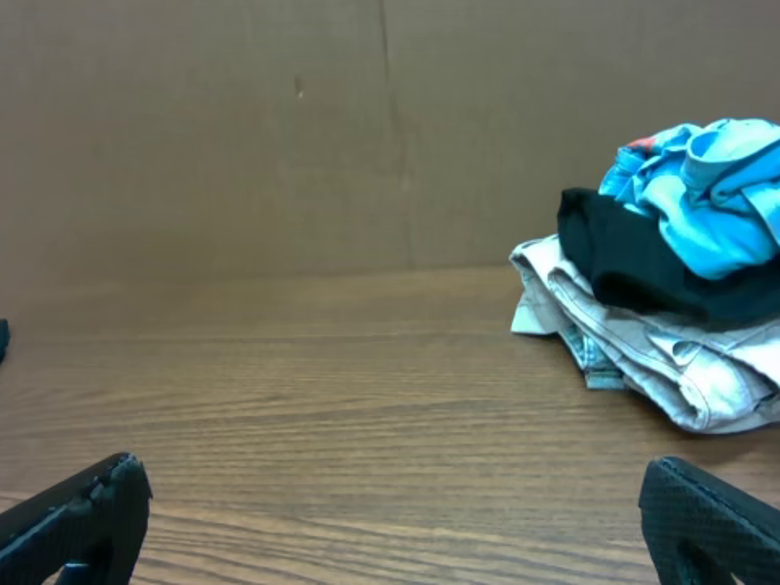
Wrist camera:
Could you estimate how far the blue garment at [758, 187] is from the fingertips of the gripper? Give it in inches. 12.1
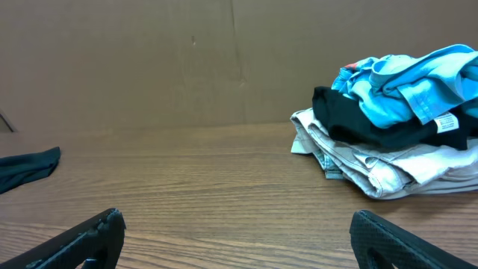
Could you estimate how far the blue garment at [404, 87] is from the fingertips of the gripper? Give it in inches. 12.1
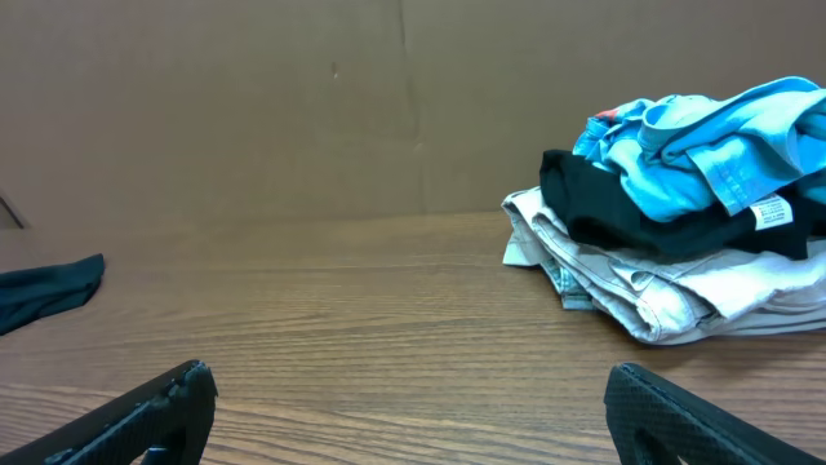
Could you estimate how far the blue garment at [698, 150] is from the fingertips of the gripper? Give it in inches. 12.1
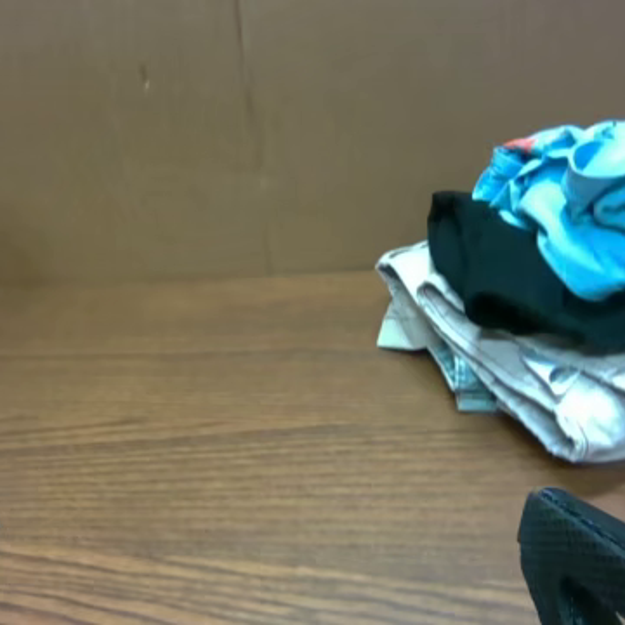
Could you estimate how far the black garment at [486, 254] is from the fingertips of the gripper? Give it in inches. 12.3
